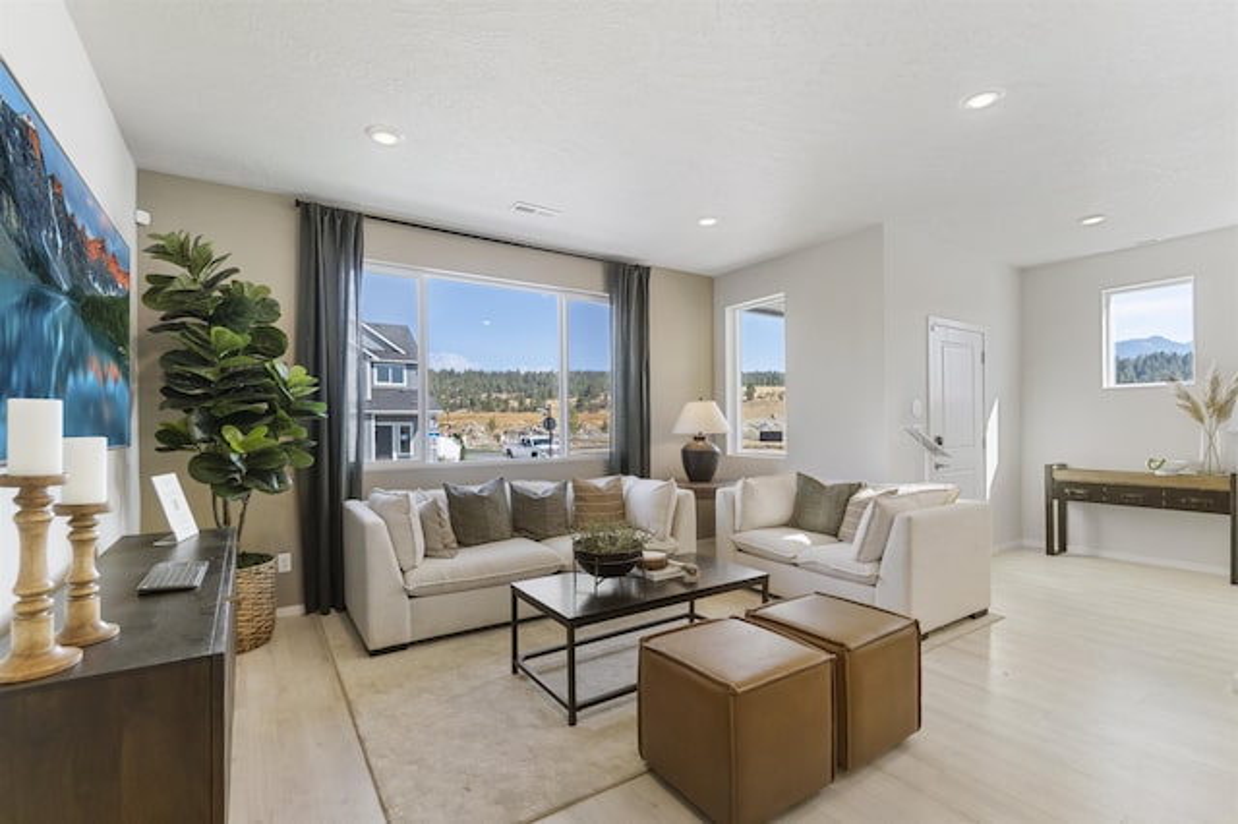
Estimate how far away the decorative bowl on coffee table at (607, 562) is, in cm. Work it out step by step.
Edges: (574, 558), (641, 558)
Real span ≈ 30.8 cm
Apparent span = 641 - 574 = 67 px
Focal length ≈ 580 px
Depth = focal length × real span / apparent span = 580 × 30.8 / 67 = 266.6 cm
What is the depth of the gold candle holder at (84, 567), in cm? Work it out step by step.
Edges: (87, 504), (89, 646)
Real span ≈ 32.0 cm
Apparent span = √((89 - 87)² + (646 - 504)²) = 142 px
Depth = focal length × real span / apparent span = 580 × 32.0 / 142 = 130.7 cm
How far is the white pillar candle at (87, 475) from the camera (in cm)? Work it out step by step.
Edges: (84, 436), (84, 505)
Real span ≈ 15.9 cm
Apparent span = 505 - 436 = 69 px
Depth = focal length × real span / apparent span = 580 × 15.9 / 69 = 133.7 cm
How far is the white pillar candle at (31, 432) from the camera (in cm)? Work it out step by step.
Edges: (34, 398), (34, 476)
Real span ≈ 15.7 cm
Apparent span = 476 - 398 = 78 px
Depth = focal length × real span / apparent span = 580 × 15.7 / 78 = 116.7 cm
